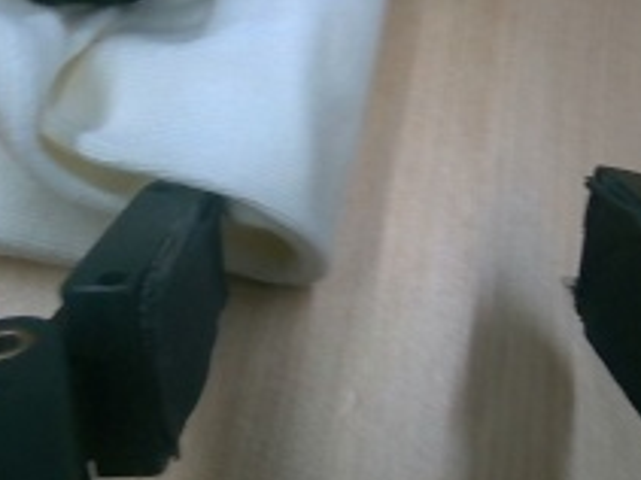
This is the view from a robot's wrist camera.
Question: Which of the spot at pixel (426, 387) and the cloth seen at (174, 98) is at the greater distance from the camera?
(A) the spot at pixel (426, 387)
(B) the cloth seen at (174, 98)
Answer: (A)

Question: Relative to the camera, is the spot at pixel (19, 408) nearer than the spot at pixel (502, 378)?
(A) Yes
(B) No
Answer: (A)

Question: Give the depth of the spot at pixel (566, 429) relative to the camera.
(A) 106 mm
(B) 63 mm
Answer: (A)

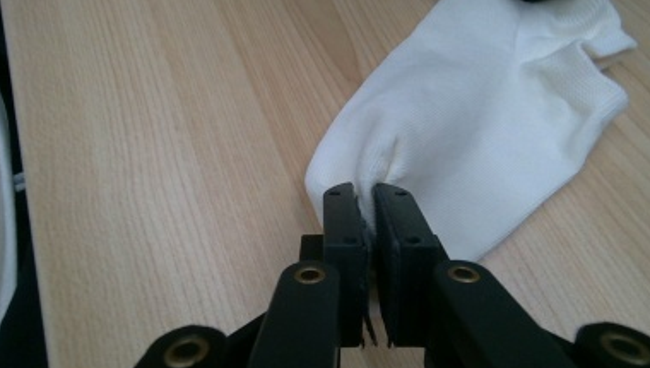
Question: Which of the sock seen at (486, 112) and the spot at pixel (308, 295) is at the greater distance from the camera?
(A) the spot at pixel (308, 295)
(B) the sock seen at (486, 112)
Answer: (B)

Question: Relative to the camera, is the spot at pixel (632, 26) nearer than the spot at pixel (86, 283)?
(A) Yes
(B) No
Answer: (B)

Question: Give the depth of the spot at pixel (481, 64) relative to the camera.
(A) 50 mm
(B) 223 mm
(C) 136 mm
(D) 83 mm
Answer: (C)

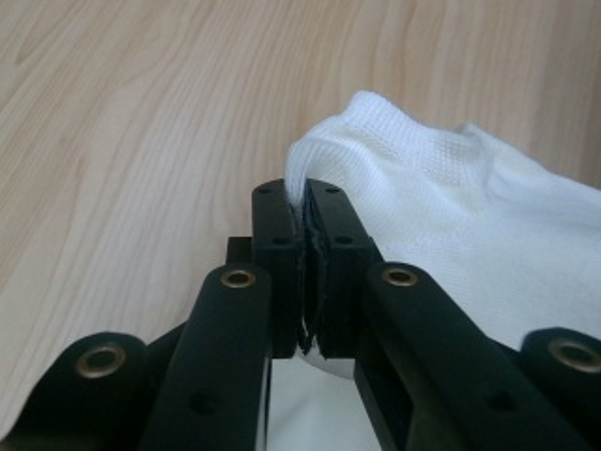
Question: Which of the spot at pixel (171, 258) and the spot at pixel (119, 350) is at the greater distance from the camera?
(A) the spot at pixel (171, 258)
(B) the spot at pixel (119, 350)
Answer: (A)

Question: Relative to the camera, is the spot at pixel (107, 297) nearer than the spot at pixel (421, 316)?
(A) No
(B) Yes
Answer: (A)

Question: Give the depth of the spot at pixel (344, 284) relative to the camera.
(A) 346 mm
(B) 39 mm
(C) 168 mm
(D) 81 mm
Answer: (D)

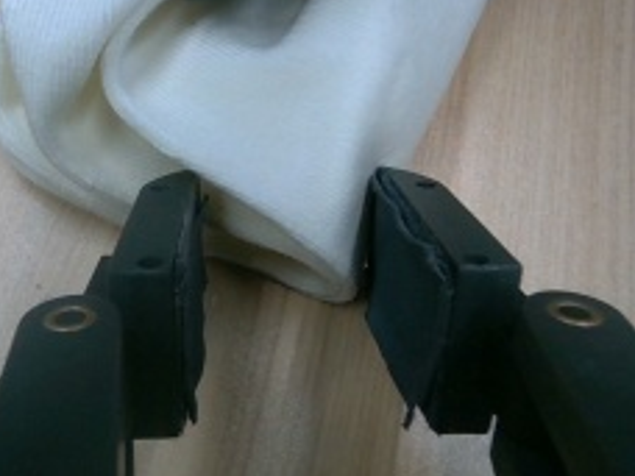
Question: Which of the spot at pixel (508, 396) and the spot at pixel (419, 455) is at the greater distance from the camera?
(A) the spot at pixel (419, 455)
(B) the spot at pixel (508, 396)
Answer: (A)

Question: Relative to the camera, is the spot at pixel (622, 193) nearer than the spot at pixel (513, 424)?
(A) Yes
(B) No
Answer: (B)

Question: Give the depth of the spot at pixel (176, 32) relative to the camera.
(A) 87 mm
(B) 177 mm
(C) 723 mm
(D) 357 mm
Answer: (A)

